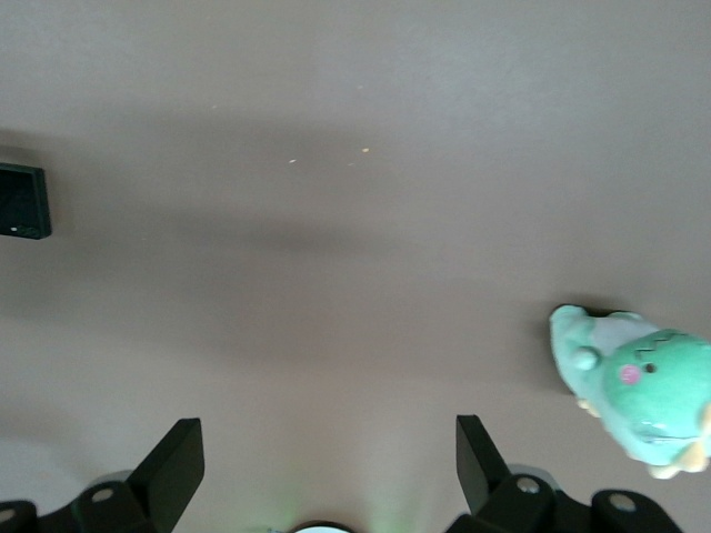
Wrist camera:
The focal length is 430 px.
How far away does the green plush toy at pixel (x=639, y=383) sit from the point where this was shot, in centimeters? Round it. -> Looks like 37 centimeters.
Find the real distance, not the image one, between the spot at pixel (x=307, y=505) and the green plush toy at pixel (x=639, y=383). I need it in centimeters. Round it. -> I get 50 centimeters.
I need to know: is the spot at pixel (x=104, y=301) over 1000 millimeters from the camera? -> No.
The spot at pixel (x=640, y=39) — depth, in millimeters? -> Roughly 403 millimeters from the viewpoint.
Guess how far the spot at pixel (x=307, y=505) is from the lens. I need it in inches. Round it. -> I'd say 26 inches.
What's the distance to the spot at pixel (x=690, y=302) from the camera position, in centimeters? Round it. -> The spot at pixel (x=690, y=302) sits about 49 centimeters away.
